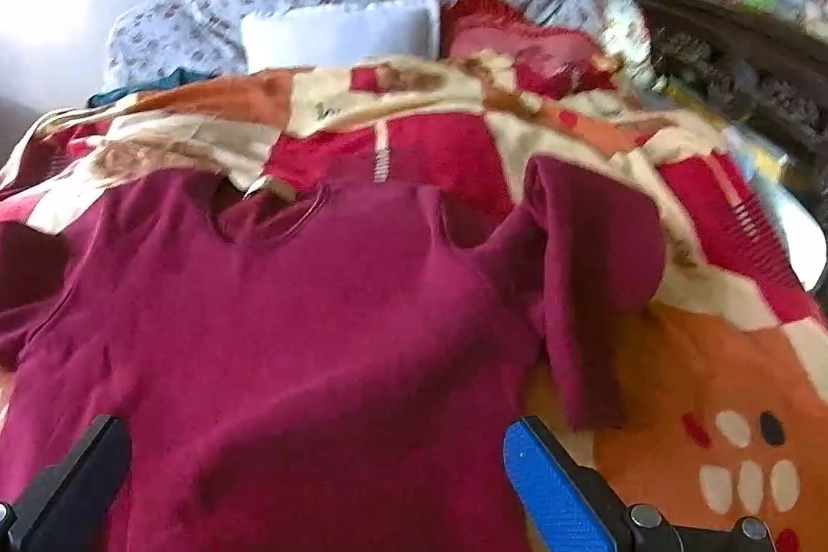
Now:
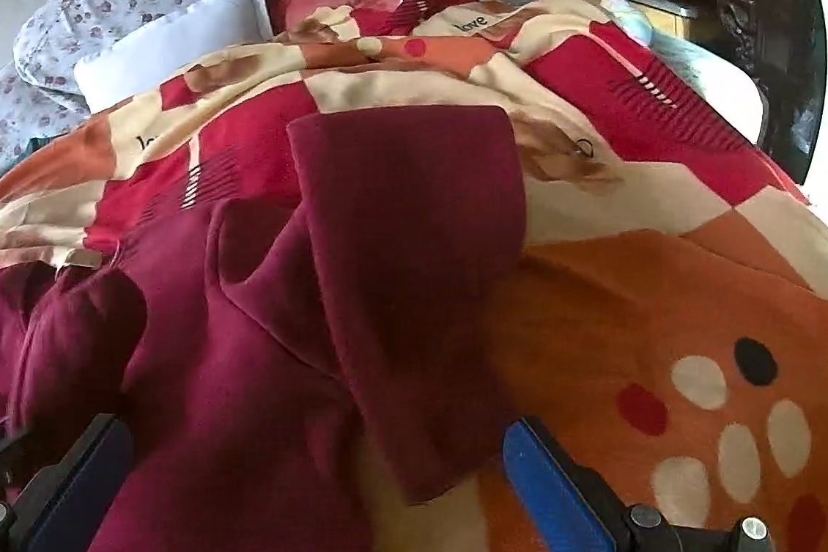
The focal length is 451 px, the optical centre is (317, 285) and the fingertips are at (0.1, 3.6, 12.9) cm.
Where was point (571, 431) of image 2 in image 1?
[649, 427]
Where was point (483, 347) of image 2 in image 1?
[610, 354]
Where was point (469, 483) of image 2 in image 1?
[588, 439]
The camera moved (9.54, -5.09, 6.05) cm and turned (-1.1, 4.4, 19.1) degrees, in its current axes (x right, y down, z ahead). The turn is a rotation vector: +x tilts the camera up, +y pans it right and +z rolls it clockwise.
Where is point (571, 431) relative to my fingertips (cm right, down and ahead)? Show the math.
In image 1: (649, 427)
Lens distortion: too large to triangulate
Depth ≈ 17.0 cm
Right of the camera ≈ 11.3 cm
Down from the camera ≈ 6.5 cm
From the fingertips = (right, down, depth) - fingertips = (11.3, 6.5, 17.0) - (0.1, 3.6, 12.9) = (11.2, 2.9, 4.1) cm
Would the fingertips close on that exact spot? no
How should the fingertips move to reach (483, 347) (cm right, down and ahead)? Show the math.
In image 1: (610, 354)
Lens distortion: too large to triangulate
Depth ≈ 20.0 cm
Right of the camera ≈ 7.8 cm
Down from the camera ≈ 2.9 cm
From the fingertips = (right, down, depth) - fingertips = (7.8, 2.9, 20.0) - (0.1, 3.6, 12.9) = (7.7, -0.7, 7.1) cm
Would the fingertips close on that exact spot? no
